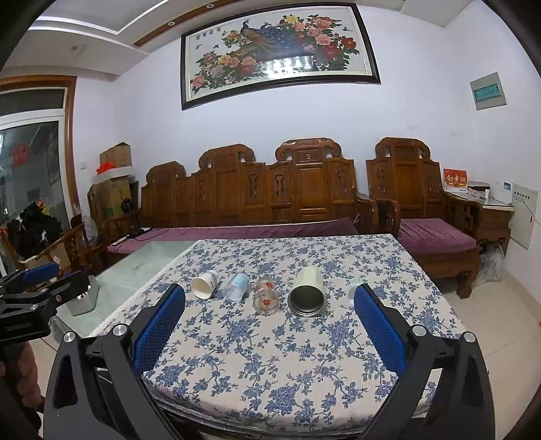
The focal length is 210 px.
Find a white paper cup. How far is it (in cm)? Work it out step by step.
Pixel: (203, 284)
Edge pixels: (200, 274), (211, 294)
Size in pixels = √((211 - 200)² + (294 - 274)²) = 23 px
Real size ≈ 6.5 cm
Distance from the camera = focal length · real size / size in pixels = 210 · 6.5 / 23 = 59.3 cm
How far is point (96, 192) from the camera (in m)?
1.568
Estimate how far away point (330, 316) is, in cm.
46.0
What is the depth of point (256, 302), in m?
0.544
